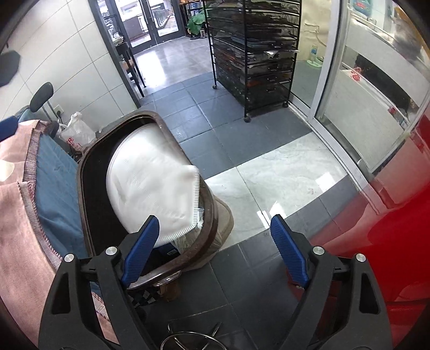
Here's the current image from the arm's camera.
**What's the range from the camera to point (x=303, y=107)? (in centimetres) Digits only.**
90.0

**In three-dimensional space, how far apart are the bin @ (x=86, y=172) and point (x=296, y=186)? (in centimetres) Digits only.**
80.6

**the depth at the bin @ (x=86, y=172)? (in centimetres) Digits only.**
26.4

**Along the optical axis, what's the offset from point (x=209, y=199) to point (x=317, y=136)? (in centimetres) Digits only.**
66.7

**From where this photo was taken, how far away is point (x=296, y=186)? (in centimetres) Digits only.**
72.8

